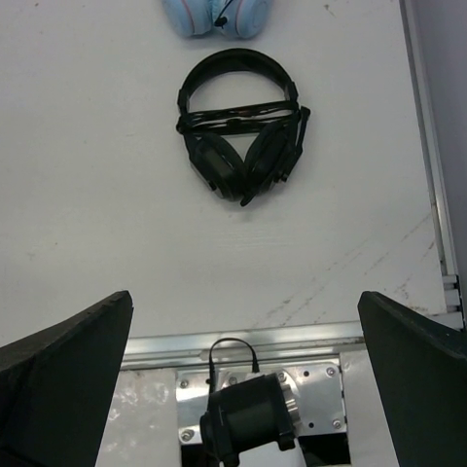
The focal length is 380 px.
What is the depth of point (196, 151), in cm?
46.3
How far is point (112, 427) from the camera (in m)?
0.46
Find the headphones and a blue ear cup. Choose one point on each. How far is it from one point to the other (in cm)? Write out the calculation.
Headphones: pixel (236, 179), depth ≈ 44.6 cm
Blue ear cup: pixel (189, 15), depth ≈ 48.6 cm
Offset across the image ≈ 22.6 cm
Depth offset = 48.6 − 44.6 = 4.0 cm
Distance = √(offset across the image² + depth offset²) = √(22.6² + 4.0²) = 23.0 cm
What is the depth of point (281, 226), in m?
0.50
